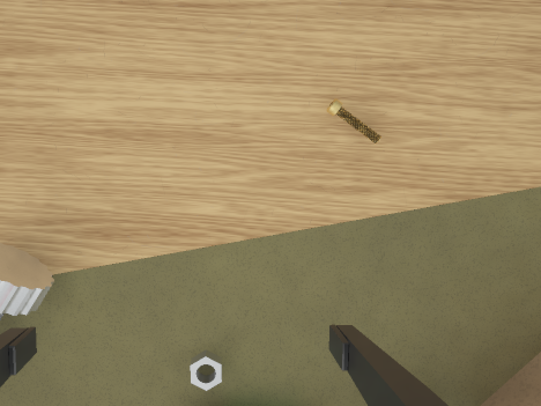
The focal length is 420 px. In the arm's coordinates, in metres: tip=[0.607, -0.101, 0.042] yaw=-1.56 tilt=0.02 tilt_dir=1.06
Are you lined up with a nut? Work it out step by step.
Nut: at (206, 379)
Where the gripper would land: (200, 269)
Gap right in the image ≈ 0.004 m
Gap up in the image ≈ -0.070 m
Image right, in the arm's axes = (cos(yaw), sin(yaw)) = (cos(-1.56), sin(-1.56)) = (0.011, -1.000)
Image up, in the arm's axes = (-sin(yaw), cos(yaw)) = (1.000, 0.011)
Move = gap right × image right + gap up × image up = 0.004 × (0.011, -1.000) + (-0.070) × (1.000, 0.011) = (-0.070, -0.005) m
Target = tip + move = (0.607, -0.101) + (-0.070, -0.005) = (0.537, -0.106) m
Distance to move = √((-0.070)² + (-0.005)²) = 0.070 m
Lined up (within 0.02 m)? 0.070 ≥ 0.02, so no
